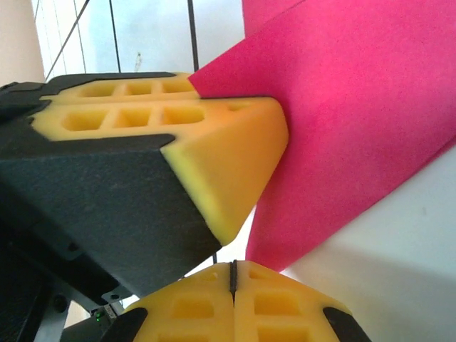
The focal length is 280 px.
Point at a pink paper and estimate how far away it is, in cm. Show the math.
Pixel: (360, 71)
Edge pixels: (272, 19), (393, 189)
Span in pixels = √((393 − 272)² + (189 − 19)²) = 209 px
True span ≈ 5.2 cm
Distance = focal length × true span / span in pixels = 280 × 5.2 / 209 = 7.0 cm
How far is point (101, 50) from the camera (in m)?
0.22
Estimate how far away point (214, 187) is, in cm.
6.4
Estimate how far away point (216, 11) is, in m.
0.11
